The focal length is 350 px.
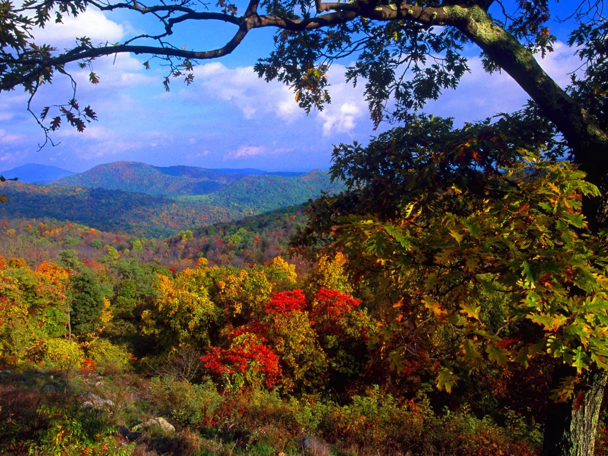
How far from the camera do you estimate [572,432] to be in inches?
116

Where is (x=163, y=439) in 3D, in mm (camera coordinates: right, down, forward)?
(-2480, 3746, 6263)

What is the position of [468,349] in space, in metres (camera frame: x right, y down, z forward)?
(0.96, 0.70, 2.01)

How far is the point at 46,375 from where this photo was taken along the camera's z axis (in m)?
13.3

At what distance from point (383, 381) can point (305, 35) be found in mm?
10442

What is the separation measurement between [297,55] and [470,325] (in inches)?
137

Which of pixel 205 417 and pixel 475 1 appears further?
pixel 205 417

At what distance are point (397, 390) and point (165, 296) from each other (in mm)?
12195

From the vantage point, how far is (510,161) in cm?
307

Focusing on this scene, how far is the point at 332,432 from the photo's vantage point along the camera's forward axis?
747 centimetres

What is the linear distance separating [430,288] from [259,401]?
8573 millimetres

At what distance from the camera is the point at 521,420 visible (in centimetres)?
772

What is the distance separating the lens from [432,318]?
112 inches

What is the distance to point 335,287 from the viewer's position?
50.6 ft

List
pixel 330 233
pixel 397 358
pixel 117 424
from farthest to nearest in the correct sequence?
pixel 117 424 → pixel 330 233 → pixel 397 358

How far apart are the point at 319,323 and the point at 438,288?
11.9 m

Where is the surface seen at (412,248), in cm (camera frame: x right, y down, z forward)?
(65, 12, 207)

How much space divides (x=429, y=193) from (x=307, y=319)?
1048 centimetres

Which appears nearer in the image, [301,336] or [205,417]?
[205,417]

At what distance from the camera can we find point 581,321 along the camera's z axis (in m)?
1.72

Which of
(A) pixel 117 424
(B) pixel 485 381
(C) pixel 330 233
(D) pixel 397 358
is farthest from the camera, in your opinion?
(B) pixel 485 381

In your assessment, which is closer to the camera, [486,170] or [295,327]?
[486,170]

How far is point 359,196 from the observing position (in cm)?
409
